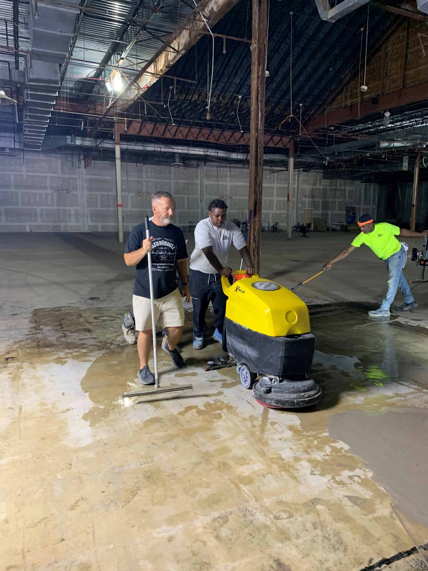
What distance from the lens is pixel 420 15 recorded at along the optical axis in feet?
25.0

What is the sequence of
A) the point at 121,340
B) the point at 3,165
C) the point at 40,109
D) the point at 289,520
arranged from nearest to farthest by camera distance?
the point at 289,520
the point at 121,340
the point at 40,109
the point at 3,165

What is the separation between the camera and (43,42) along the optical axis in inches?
283

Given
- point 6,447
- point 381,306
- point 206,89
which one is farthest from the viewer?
point 206,89

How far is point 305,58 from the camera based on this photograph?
13.3 metres

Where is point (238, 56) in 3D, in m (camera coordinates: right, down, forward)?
(0.79, -7.47, 12.67)

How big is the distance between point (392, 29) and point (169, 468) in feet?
50.2

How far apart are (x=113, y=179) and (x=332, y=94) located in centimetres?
1124

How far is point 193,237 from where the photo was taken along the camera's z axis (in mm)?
17953

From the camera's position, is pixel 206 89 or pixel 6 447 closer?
pixel 6 447

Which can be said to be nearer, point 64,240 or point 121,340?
point 121,340

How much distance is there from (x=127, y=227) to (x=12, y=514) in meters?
19.7

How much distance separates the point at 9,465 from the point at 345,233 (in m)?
22.1

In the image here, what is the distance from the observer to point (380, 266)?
9398 millimetres

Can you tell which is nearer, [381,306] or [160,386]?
[160,386]

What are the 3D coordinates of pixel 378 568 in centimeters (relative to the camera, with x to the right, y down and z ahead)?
(61, 104, 143)

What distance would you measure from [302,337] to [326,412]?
1.80ft

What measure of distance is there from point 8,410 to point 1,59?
1195cm

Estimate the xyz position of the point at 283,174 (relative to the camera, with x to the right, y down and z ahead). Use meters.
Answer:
(4.20, -6.68, 23.34)

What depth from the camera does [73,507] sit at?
1713 mm

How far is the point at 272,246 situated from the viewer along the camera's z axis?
14148 millimetres

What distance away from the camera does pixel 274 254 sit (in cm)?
1179

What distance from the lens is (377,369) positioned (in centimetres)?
332
